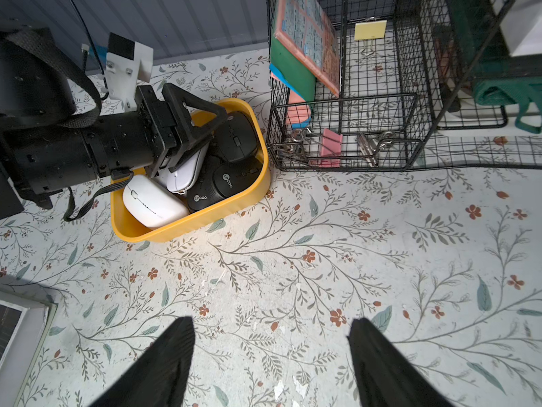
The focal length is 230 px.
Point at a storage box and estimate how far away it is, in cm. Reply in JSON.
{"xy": [131, 231], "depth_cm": 33.9}
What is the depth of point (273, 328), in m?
0.293
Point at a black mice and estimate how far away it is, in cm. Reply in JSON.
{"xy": [234, 143], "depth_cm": 35.6}
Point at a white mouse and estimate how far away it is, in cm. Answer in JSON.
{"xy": [151, 204], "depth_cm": 33.9}
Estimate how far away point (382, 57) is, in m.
0.398
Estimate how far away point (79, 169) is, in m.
0.206
